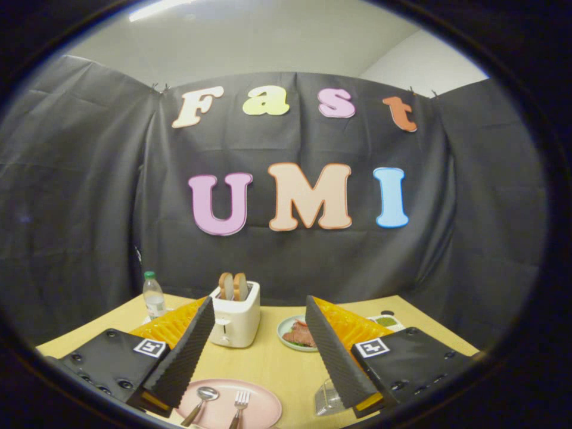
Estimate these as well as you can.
In the actual world, pixel x=276, y=281 is how far from pixel x=343, y=145?
1: 1.112 m 2: 0.765 m 3: 0.526 m 4: 0.362 m
Answer:
2
Does the gap between the lens and pixel x=343, y=145 exceed 0.4 m?
1: Yes 2: No
Answer:
1
Looking at this photo, what's the depth of pixel x=152, y=121?
1: 0.800 m 2: 1.364 m 3: 0.469 m 4: 2.326 m
Answer:
1
